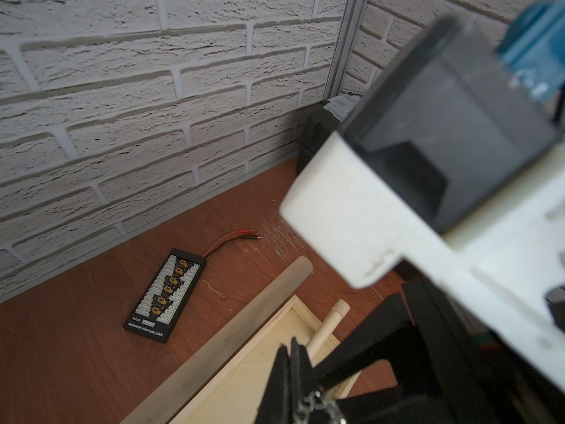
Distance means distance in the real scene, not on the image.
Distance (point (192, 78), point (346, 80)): 419 millimetres
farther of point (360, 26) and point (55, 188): Point (360, 26)
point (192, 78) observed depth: 424 millimetres
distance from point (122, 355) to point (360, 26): 778 millimetres
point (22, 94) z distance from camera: 309 millimetres
